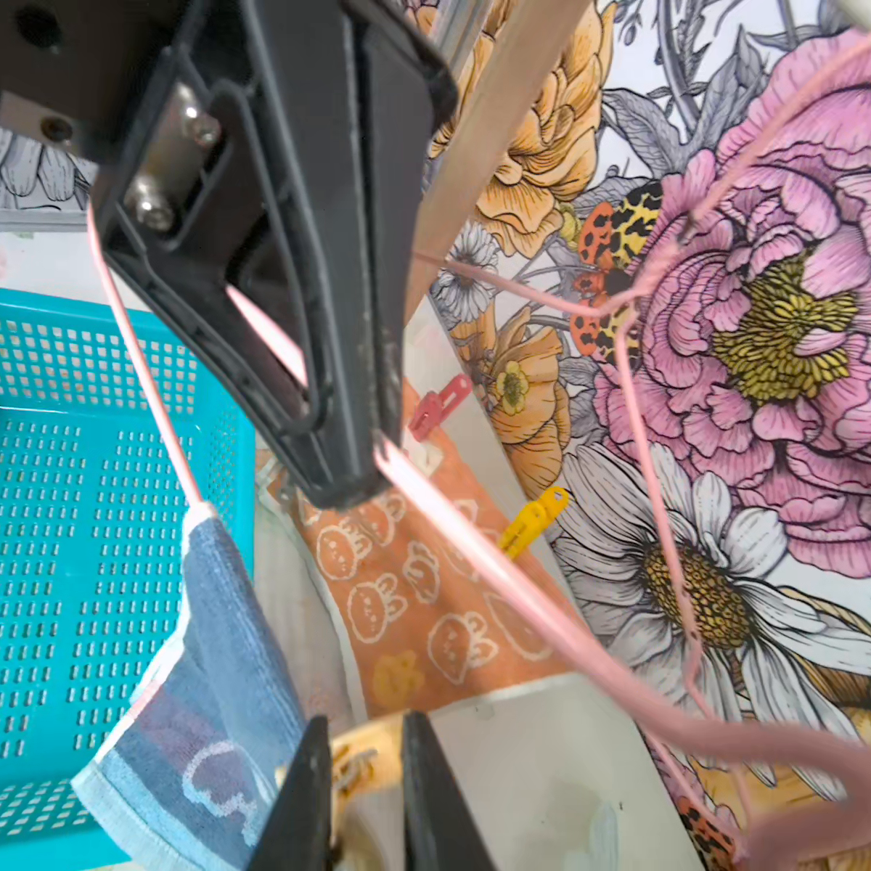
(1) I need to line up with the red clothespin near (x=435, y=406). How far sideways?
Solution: Looks like 36 millimetres right.
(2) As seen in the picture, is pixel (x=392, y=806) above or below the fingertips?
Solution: Pixel (x=392, y=806) appears below the fingertips in the picture.
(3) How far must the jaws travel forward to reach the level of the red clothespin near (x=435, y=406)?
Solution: Something like 193 millimetres.
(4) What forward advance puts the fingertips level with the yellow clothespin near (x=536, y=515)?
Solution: 152 millimetres ahead.
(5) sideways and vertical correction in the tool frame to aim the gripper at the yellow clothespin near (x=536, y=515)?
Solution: It's 86 millimetres right and 51 millimetres down.
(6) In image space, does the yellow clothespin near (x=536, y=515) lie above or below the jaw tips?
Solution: In the camera image, the yellow clothespin near (x=536, y=515) is above the jaw tips.
